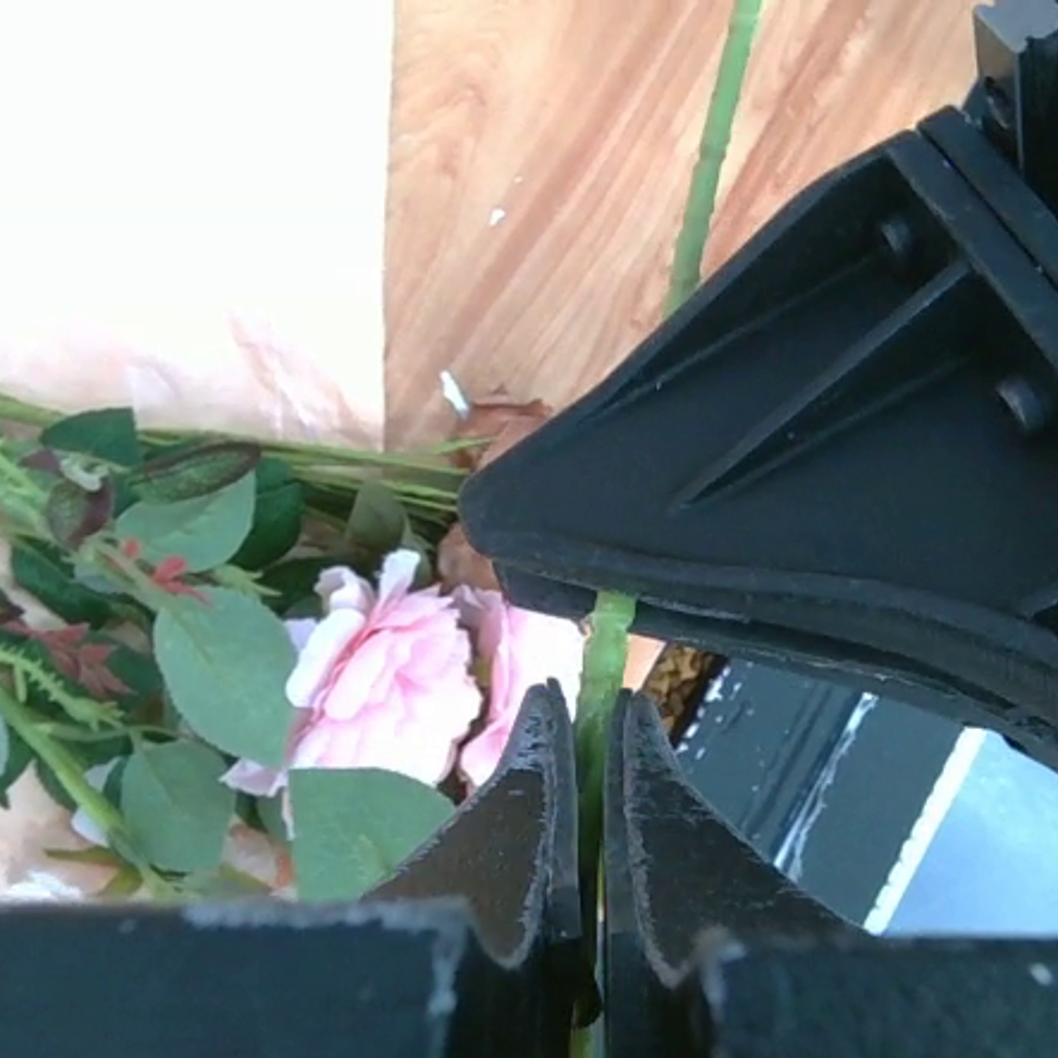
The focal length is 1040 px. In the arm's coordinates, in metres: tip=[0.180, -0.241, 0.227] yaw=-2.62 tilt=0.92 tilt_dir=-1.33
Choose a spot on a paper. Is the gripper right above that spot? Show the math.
Paper: at (39, 197)
Where the gripper would land: (427, 639)
Error right in the picture ~ -0.101 m
Error up in the picture ~ 0.127 m
Picture right, in the arm's axes = (cos(yaw), sin(yaw)) = (cos(-2.62), sin(-2.62)) = (-0.867, -0.498)
Picture up, in the arm's axes = (-sin(yaw), cos(yaw)) = (0.498, -0.867)
Move = error right * picture right + error up * picture up = -0.101 * (-0.867, -0.498) + 0.127 * (0.498, -0.867) = (0.151, -0.060) m
New position = tip + move = (0.180, -0.241) + (0.151, -0.060) = (0.331, -0.301) m
Length of the move = sqrt(0.151**2 + (-0.060)**2) = 0.162 m
Lined up (within 0.02 m)? 0.162 >= 0.02, so no
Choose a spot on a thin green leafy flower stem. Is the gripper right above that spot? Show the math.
Thin green leafy flower stem: at (603, 679)
Where the gripper would land: (427, 639)
Error right in the picture ~ -0.002 m
Error up in the picture ~ 0.005 m (measured parallel to the ground, though from here the point appears below the landing spot)
Picture right, in the arm's axes = (cos(yaw), sin(yaw)) = (cos(-2.62), sin(-2.62)) = (-0.867, -0.498)
Picture up, in the arm's axes = (-sin(yaw), cos(yaw)) = (0.498, -0.867)
Move = error right * picture right + error up * picture up = -0.002 * (-0.867, -0.498) + 0.005 * (0.498, -0.867) = (0.004, -0.003) m
New position = tip + move = (0.180, -0.241) + (0.004, -0.003) = (0.184, -0.244) m
Length of the move = sqrt(0.004**2 + (-0.003)**2) = 0.005 m
Lined up (within 0.02 m)? 0.005 < 0.02, so yes
